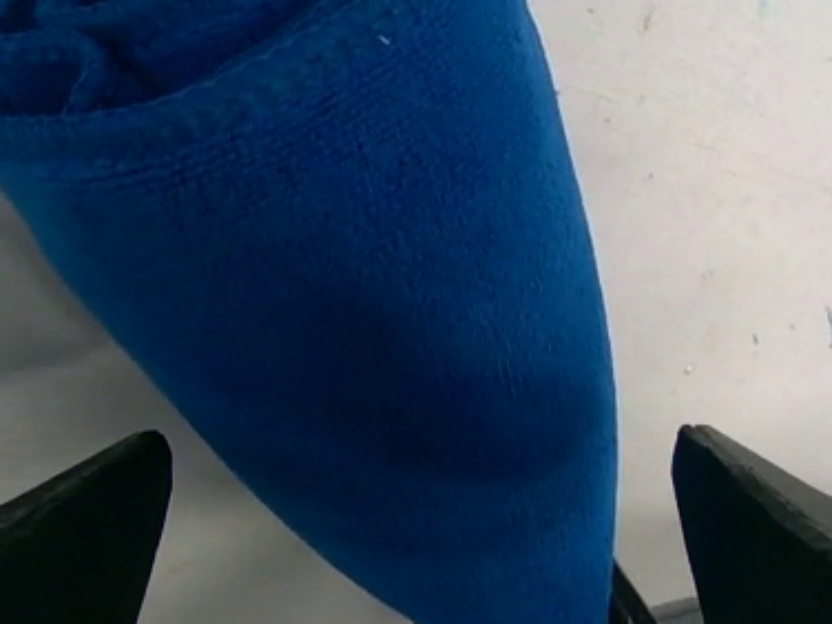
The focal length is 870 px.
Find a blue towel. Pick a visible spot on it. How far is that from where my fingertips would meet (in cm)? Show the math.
Where the fingertips would meet: at (422, 439), depth ≈ 14.8 cm
Blue towel: at (262, 111), depth ≈ 9.7 cm
Forward = object depth - fingertip depth = 9.7 - 14.8 = -5.1 cm
Right of the fingertips ≈ -1.5 cm
Down from the fingertips ≈ -4.5 cm
Straight-line distance = √(forward² + right² + down²) = √((-5.1)² + (-1.5)² + (-4.5)²) = 7.0 cm
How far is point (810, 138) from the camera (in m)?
0.259
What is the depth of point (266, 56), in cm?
9.7
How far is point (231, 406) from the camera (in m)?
0.119
